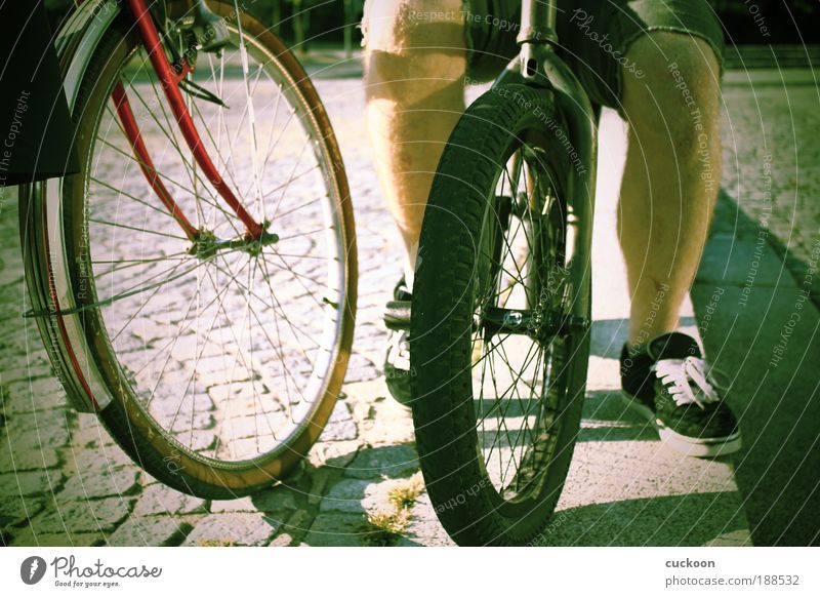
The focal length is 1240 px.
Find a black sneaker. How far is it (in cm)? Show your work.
Location: (399, 345)
Edge pixels: (399, 402), (402, 277)
Size in the image = √((402 − 399)² + (402 − 277)²) = 125 px
Physical size ≈ 16.2 cm
Depth = focal length × physical size / size in the image = 1240 × 16.2 / 125 = 160.7 cm
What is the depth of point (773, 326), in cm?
183.5
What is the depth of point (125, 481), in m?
1.496
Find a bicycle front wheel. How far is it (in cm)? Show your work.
Location: (496, 325)
Edge pixels: (493, 544), (502, 88)
Size in the image = √((502 − 493)² + (544 − 88)²) = 456 px
Physical size ≈ 48.1 cm
Depth = focal length × physical size / size in the image = 1240 × 48.1 / 456 = 130.8 cm
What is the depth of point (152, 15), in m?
1.309
